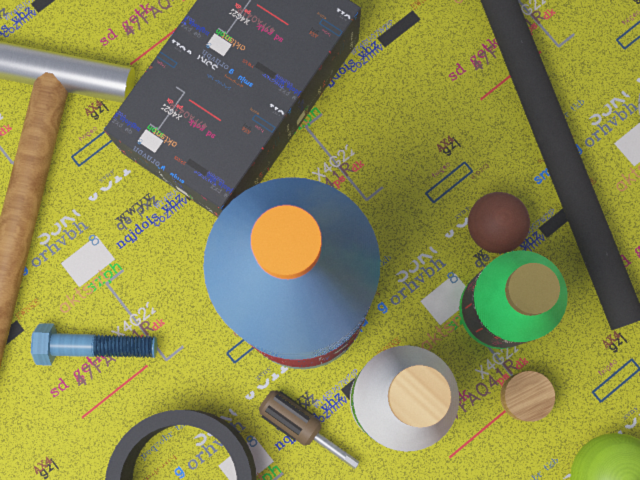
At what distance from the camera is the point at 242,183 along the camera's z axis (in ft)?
2.399

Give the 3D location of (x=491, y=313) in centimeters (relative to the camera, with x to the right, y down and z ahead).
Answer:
(10.5, 4.5, 67.4)

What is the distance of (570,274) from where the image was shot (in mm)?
779

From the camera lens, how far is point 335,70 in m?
0.791

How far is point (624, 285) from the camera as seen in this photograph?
2.469 ft

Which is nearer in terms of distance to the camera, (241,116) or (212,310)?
(241,116)

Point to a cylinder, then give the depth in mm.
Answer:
[527,396], 745 mm

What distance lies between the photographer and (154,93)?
72.8 centimetres

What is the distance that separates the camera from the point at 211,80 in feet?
2.394

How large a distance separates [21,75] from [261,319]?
354 mm

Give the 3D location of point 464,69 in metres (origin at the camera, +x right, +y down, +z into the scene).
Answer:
(0.105, -0.124, 0.802)

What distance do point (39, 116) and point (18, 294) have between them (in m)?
0.127

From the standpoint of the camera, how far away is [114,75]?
0.776m

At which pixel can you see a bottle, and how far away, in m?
[293, 270], 0.467 m

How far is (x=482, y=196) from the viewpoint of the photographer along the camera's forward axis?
2.584ft

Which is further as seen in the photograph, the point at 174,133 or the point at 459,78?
the point at 459,78

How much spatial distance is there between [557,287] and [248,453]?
0.782 ft

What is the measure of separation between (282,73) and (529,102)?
0.588 ft

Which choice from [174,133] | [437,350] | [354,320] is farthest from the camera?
[437,350]
